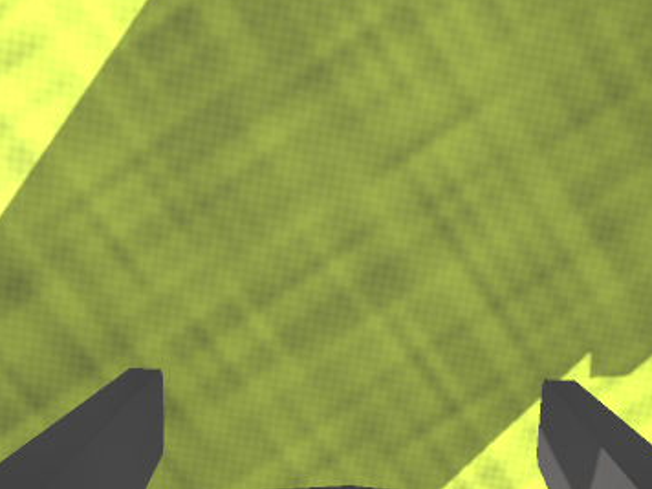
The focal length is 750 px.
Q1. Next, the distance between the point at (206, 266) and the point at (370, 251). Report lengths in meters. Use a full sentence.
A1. Taking depth into account, the point at (206, 266) and the point at (370, 251) are 0.029 m apart.

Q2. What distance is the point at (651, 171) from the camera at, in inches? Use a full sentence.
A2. In camera coordinates, the point at (651, 171) has a depth of 5.0 in.

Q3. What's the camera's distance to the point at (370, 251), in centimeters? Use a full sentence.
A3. The point at (370, 251) appears at a camera distance of 13.2 cm.

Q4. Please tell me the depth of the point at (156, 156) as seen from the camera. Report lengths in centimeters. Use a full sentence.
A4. The point at (156, 156) sits 12.9 cm from the camera.

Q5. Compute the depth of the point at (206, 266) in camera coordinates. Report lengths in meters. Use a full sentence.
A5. From the viewpoint of this photo, the point at (206, 266) is 0.133 m away.

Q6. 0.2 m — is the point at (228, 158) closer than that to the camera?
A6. yes

